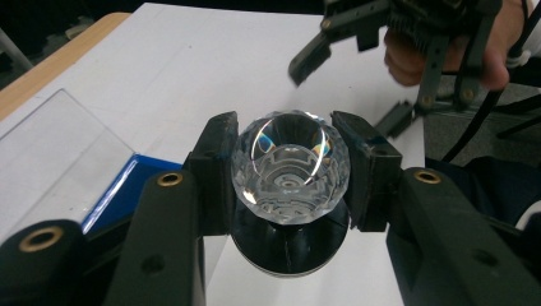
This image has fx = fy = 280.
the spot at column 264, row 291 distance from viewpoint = 20.5 centimetres
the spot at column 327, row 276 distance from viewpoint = 20.8 centimetres
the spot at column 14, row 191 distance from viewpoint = 21.5 centimetres
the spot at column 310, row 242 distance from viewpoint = 9.6 centimetres
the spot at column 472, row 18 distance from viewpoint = 16.8 centimetres
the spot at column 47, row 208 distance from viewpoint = 26.3 centimetres
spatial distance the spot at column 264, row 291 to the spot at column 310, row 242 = 13.2 centimetres
